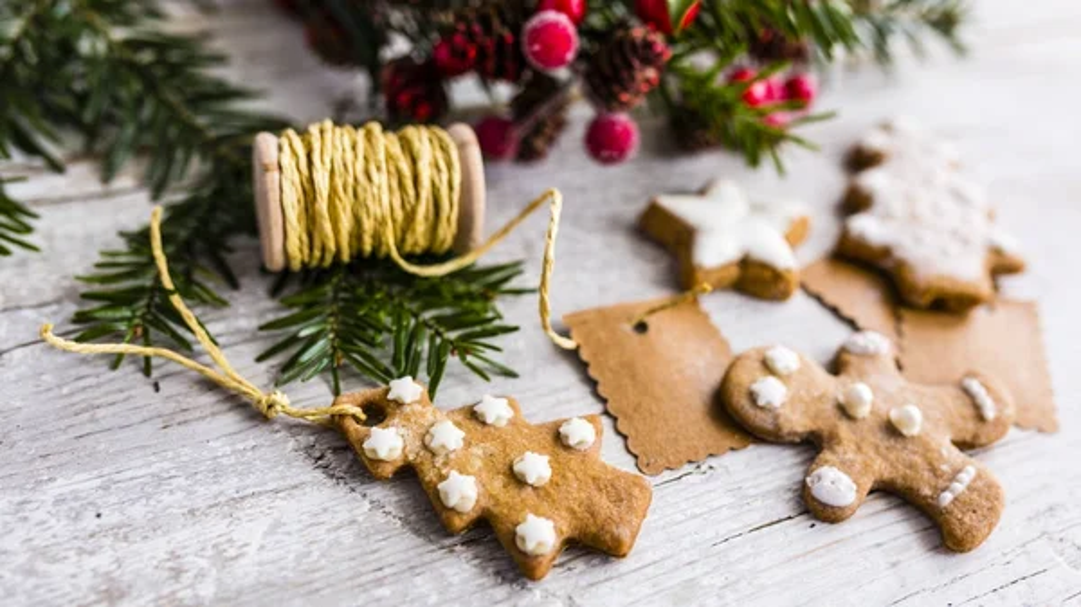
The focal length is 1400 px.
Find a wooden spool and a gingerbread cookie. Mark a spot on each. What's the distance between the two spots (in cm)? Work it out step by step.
Wooden spool: pixel (274, 195), depth ≈ 34.1 cm
Gingerbread cookie: pixel (501, 471), depth ≈ 32.5 cm
Difference across the image ≈ 8.5 cm
Depth difference = 34.1 - 32.5 = 1.6 cm
Distance = √(difference across the image² + depth difference²) = √(8.5² + 1.6²) = 8.6 cm
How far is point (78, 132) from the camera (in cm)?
40.7
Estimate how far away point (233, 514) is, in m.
0.32
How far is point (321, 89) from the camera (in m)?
0.44
